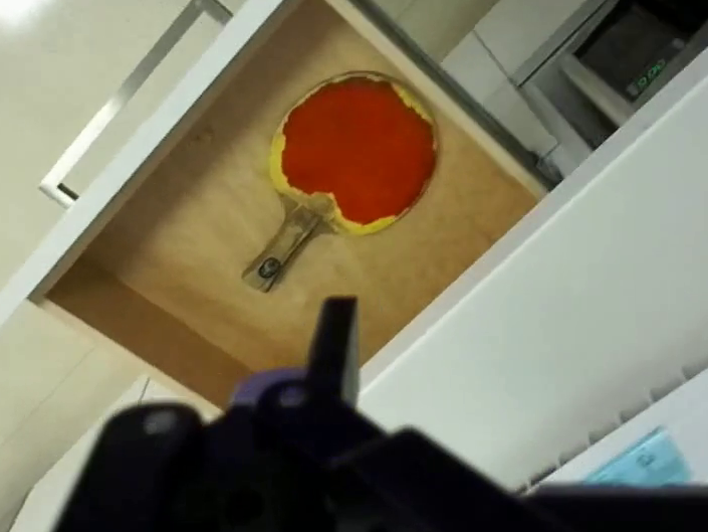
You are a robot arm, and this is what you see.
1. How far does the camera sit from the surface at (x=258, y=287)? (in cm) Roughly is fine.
78cm.
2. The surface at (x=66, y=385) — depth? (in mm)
That's 1721mm.
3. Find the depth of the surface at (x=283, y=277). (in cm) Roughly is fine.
The surface at (x=283, y=277) sits about 78cm away.
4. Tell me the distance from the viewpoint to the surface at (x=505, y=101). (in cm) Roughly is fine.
It's 102cm away.
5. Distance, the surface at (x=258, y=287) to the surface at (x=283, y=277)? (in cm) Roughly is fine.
Roughly 3cm in a straight line.
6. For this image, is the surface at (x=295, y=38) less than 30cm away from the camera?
nope
